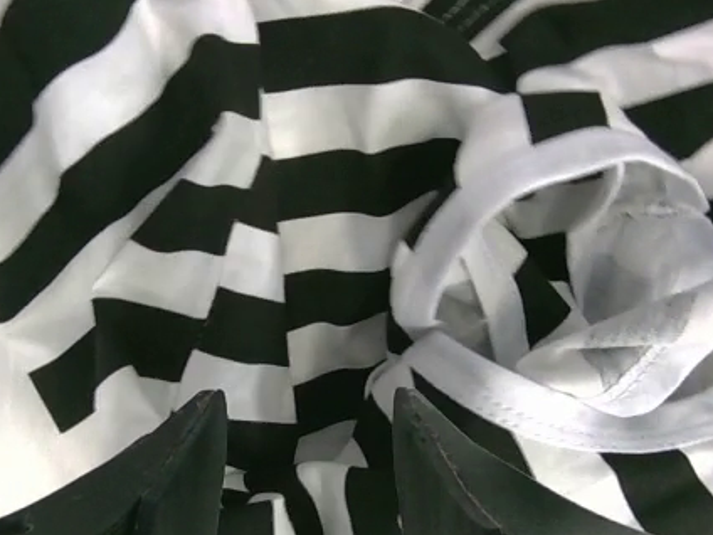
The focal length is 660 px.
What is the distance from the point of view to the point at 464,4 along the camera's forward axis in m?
0.192

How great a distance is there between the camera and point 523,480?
0.092m

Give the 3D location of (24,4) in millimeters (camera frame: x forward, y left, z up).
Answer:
(145, 74, 59)

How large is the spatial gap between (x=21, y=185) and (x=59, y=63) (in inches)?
1.16

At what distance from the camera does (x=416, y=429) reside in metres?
0.117

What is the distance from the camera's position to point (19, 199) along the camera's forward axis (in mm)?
149

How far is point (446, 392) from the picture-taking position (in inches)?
6.31

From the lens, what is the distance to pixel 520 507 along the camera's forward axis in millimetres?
81

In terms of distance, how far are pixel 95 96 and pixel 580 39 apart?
139mm

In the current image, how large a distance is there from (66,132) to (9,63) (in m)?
0.019

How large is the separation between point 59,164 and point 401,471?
105mm

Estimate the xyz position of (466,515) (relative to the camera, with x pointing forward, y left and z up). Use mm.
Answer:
(79, -13, -30)

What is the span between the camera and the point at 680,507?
161mm

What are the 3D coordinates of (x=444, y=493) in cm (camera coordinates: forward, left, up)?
(9.0, -1.2, -3.1)

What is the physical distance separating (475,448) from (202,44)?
108 millimetres

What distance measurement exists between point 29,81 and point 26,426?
9.5cm

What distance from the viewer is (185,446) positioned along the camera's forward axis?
103 mm

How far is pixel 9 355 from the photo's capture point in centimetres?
17.2
